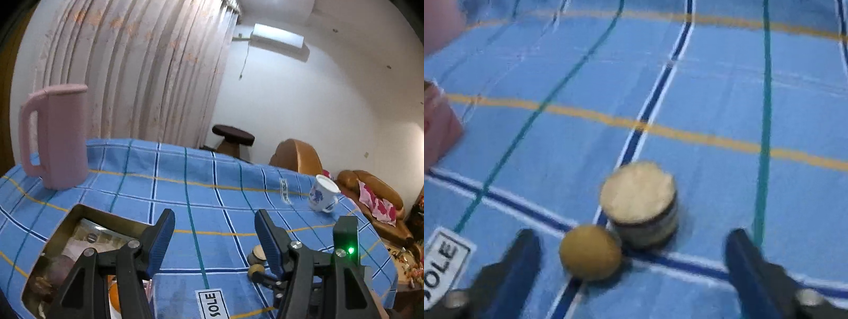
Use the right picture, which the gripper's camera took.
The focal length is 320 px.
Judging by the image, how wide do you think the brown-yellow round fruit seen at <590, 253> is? ~27 millimeters
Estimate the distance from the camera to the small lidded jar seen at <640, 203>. ~131 millimeters
